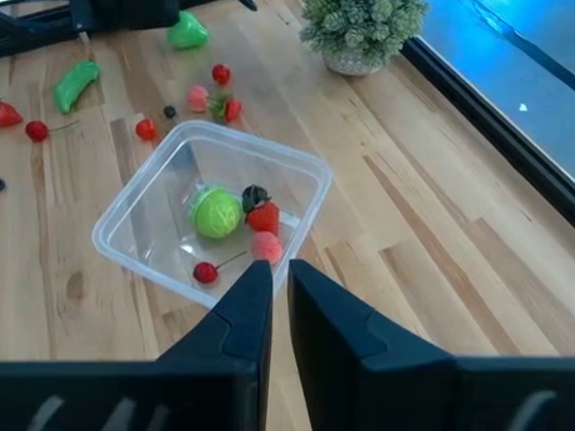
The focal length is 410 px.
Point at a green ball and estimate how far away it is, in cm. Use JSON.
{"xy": [214, 215], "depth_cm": 38.8}
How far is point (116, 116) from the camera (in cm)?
54.1
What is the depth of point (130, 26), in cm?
49.1
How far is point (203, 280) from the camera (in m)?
0.38
